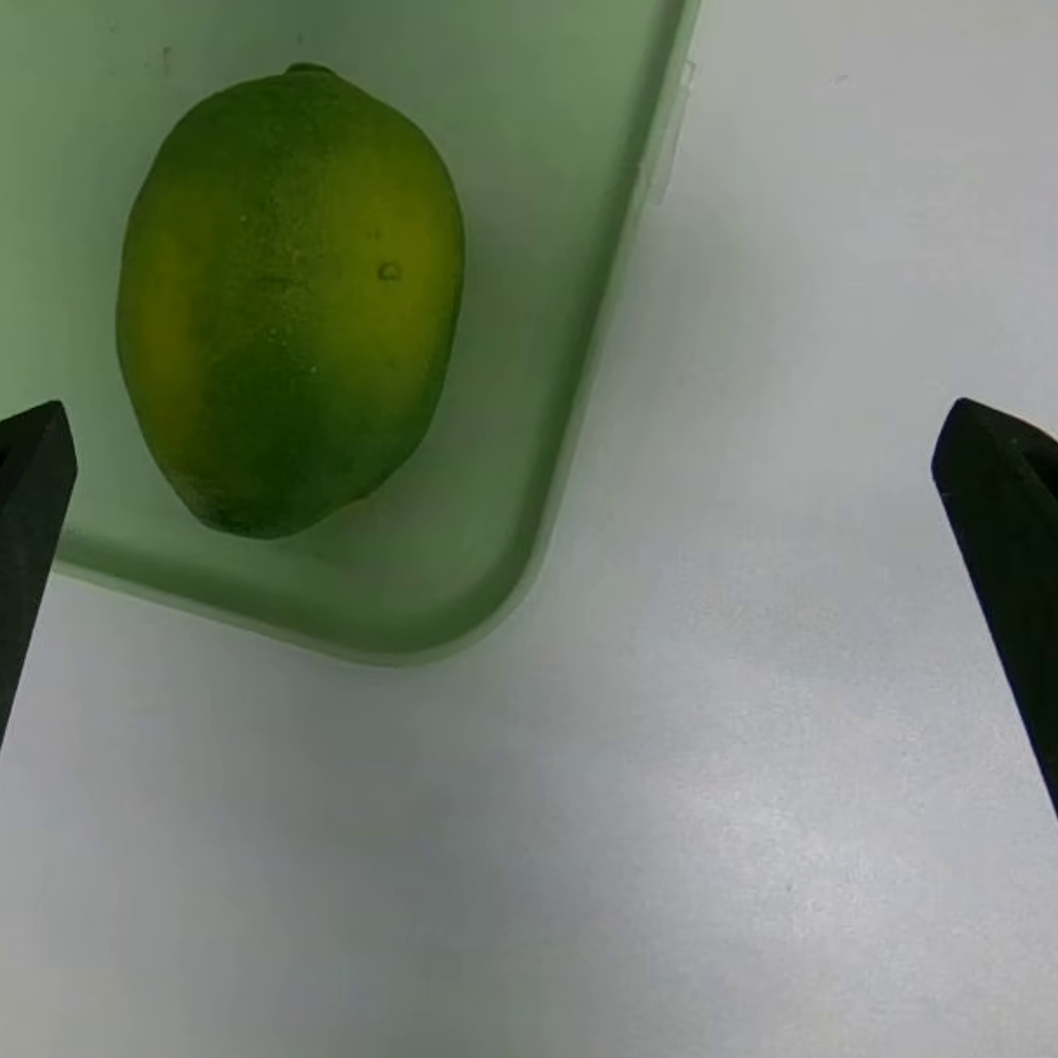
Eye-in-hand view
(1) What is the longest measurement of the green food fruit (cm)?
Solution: ~8.2 cm
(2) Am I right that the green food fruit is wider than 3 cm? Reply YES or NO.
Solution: YES
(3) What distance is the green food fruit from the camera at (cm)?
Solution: ~18.2 cm
